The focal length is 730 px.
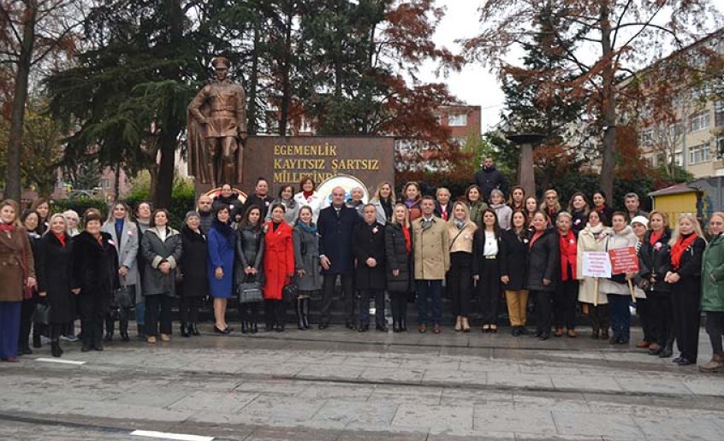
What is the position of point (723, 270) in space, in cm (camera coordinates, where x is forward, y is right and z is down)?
(777, 386, 53)

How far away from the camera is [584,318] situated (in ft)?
36.9

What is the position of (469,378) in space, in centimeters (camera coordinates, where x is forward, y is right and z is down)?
(752, 111, 163)

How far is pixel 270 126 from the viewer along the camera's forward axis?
27463mm

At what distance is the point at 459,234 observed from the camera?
10.3 meters

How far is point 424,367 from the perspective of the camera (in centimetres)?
803

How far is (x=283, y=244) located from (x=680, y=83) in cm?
1556

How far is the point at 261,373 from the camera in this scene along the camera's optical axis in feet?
25.3

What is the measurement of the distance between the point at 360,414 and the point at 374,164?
9.54 m

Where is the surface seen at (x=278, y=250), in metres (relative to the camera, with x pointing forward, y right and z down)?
(10.36, -1.19, 0.43)

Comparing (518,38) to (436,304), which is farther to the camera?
(518,38)

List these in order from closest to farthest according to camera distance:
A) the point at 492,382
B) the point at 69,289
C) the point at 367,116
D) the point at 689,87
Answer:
the point at 492,382 < the point at 69,289 < the point at 689,87 < the point at 367,116

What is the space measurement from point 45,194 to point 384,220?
1306 inches

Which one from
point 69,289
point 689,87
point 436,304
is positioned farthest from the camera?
point 689,87

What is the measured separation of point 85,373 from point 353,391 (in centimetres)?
296

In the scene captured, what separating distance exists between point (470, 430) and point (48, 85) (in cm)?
2468

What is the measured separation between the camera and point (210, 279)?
10.2 m

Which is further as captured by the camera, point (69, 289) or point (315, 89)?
point (315, 89)

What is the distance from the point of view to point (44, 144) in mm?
43800

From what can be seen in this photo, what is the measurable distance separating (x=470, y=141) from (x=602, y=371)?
48.0 metres

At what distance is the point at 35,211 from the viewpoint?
943cm

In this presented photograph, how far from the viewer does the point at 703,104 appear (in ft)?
82.7
